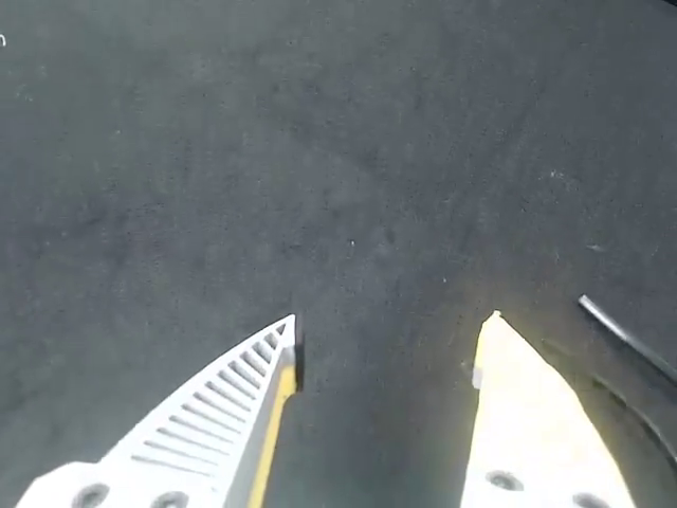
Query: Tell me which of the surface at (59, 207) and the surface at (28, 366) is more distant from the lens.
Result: It would be the surface at (59, 207).
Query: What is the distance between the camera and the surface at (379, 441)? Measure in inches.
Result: Estimated at 7.2 inches.
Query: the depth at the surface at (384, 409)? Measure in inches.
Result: Close to 7.4 inches.
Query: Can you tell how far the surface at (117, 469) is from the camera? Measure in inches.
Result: Estimated at 2.9 inches.
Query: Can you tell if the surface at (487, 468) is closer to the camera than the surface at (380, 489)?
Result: yes
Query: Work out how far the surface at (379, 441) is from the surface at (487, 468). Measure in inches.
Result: It comes to 4.6 inches.
